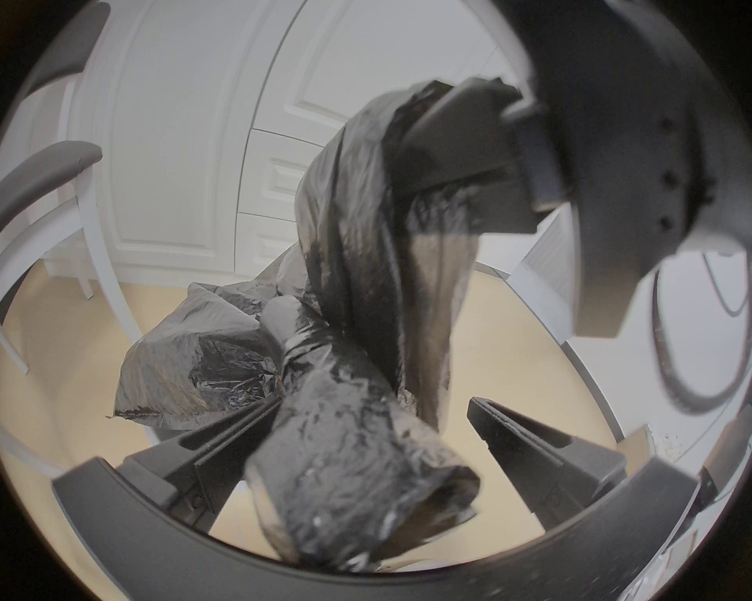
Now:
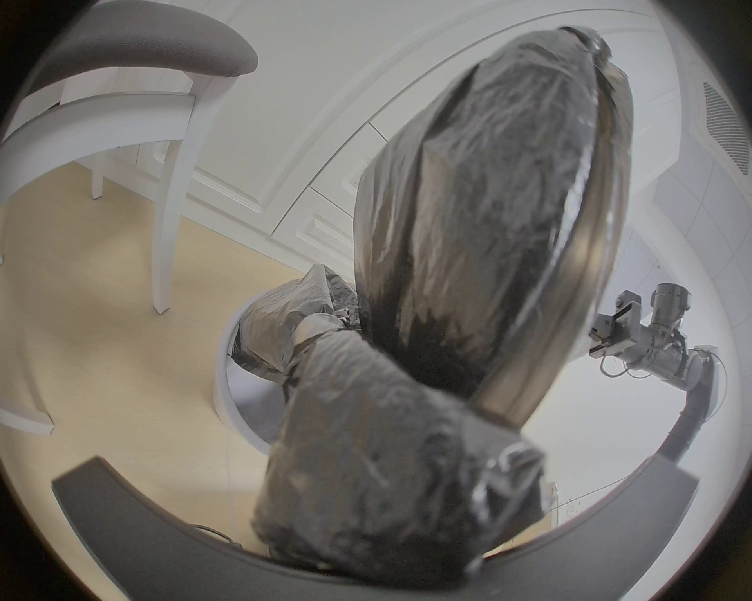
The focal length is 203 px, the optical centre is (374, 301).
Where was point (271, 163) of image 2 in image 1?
[197, 209]
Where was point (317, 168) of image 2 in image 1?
[234, 192]
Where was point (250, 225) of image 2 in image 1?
[214, 270]
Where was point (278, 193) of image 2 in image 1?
[217, 231]
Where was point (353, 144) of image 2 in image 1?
[251, 155]
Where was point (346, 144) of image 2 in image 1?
[245, 159]
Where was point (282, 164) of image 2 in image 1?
[206, 205]
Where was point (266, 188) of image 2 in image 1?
[205, 231]
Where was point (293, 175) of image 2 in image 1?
[219, 209]
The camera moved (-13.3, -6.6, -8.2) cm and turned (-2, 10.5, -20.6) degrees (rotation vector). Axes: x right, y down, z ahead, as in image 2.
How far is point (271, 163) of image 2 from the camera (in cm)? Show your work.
In image 1: (197, 209)
Lens distortion: too large to triangulate
Estimated depth ≈ 34.0 cm
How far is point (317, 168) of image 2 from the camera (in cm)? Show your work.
In image 1: (234, 192)
Lens distortion: too large to triangulate
Estimated depth ≈ 37.0 cm
